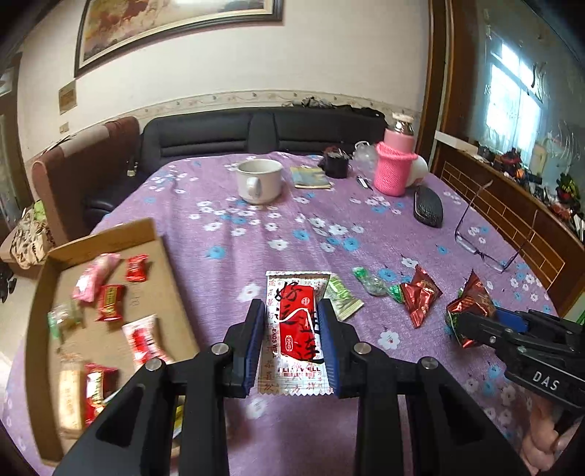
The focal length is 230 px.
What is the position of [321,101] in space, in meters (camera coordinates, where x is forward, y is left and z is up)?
(1.380, -0.216, 1.048)

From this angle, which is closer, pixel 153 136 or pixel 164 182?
pixel 164 182

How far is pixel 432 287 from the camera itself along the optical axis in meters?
0.223

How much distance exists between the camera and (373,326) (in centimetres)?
21.5

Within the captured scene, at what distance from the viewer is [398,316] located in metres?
0.225

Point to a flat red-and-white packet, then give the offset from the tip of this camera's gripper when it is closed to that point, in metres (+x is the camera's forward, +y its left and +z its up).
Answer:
(296,330), offset (-0.022, -0.003, -0.008)

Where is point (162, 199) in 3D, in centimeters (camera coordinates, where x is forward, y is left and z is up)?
(39.8, 26.3, 9.5)

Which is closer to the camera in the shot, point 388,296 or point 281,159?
point 388,296

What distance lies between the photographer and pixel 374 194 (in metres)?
0.471

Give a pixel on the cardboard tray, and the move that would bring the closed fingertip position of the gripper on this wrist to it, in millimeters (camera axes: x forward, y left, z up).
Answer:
[161,293], offset (96, 151, -20)

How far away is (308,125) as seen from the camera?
1.329 m

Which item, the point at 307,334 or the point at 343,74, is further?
the point at 343,74

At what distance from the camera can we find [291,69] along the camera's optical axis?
1.260m

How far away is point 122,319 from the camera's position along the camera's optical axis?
0.186 metres

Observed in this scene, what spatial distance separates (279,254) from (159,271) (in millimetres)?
161

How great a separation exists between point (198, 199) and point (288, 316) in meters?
0.371

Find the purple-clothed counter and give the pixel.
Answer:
(256, 234)

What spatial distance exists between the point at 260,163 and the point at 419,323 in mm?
382

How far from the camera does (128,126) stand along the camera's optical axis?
1.181m

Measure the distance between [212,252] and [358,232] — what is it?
0.719 feet
